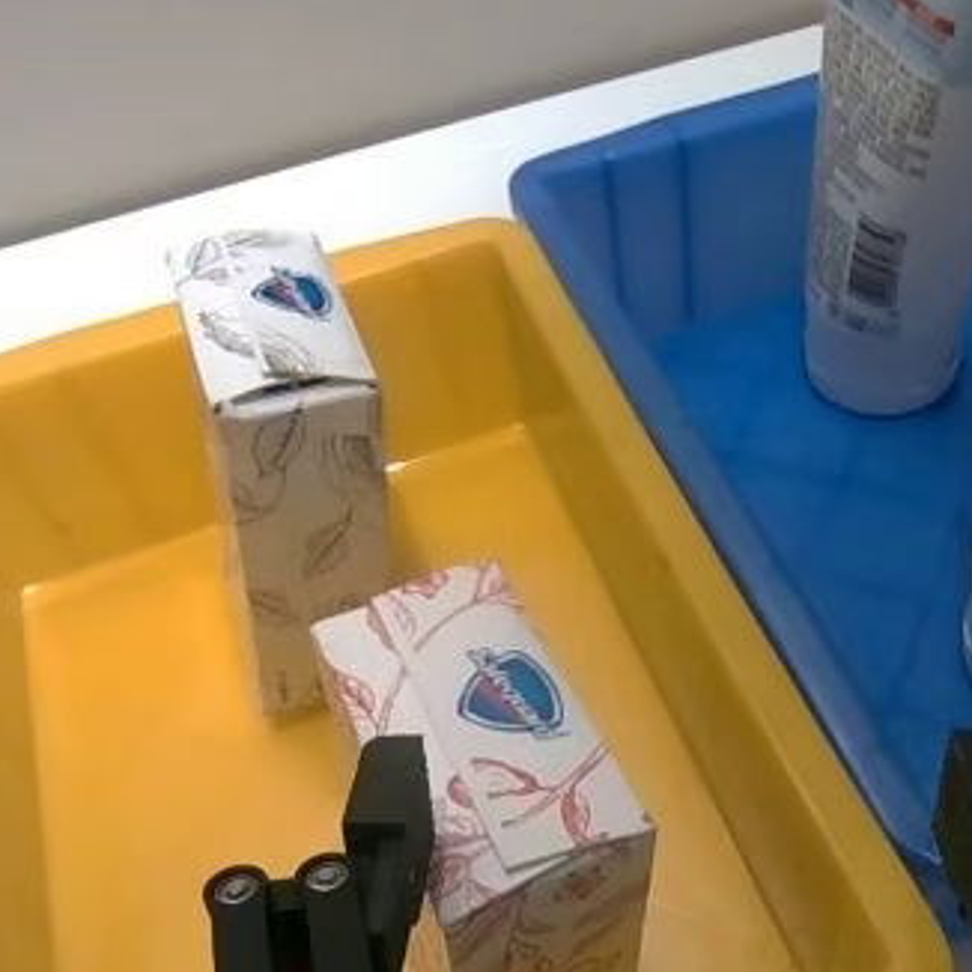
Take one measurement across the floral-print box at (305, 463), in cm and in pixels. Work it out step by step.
Physical size: about 3.2 cm
Opposite edges: (219, 479), (381, 449)
Apparent size = sqrt((381 - 219)^2 + (479 - 449)^2) = 165 px
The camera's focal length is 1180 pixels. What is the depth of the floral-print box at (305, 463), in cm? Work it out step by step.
Distance = focal length * physical size / apparent size = 1180 * 3.2 / 165 = 22.9 cm
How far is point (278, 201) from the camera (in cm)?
43.3
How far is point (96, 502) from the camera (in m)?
0.31
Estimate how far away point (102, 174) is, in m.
0.43
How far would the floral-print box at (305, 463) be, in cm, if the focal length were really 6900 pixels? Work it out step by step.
Distance = focal length * physical size / apparent size = 6900 * 3.2 / 165 = 133.8 cm
